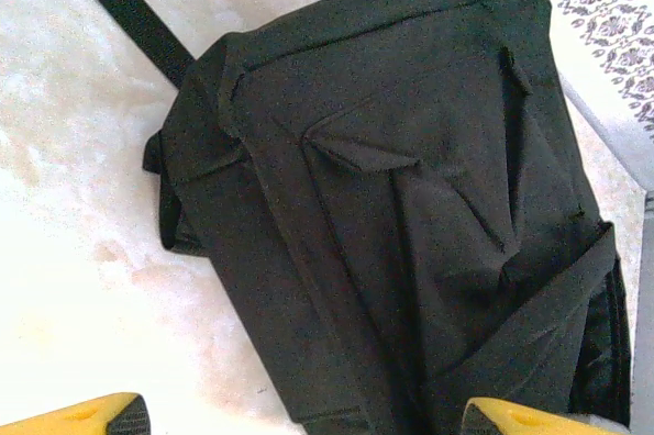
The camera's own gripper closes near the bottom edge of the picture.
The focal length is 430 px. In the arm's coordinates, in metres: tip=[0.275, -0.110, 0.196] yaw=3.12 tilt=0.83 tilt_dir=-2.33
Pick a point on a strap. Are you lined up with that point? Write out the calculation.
Strap: pixel (145, 31)
Spot straight below the gripper: (108, 352)
Error right in the picture ≈ 0.010 m
Error up in the picture ≈ 0.197 m
Picture right, in the arm's axes = (cos(yaw), sin(yaw)) = (cos(3.12), sin(3.12)) = (-1.000, 0.022)
Picture up, in the arm's axes = (-sin(yaw), cos(yaw)) = (-0.022, -1.000)
Move = error right · picture right + error up · picture up = 0.010 · (-1.000, 0.022) + 0.197 · (-0.022, -1.000) = (-0.014, -0.197) m
New position = tip + move = (0.275, -0.110) + (-0.014, -0.197) = (0.261, -0.307) m
Length of the move = √((-0.014)² + (-0.197)²) = 0.197 m
Lined up (within 0.02 m)? 0.197 ≥ 0.02, so no
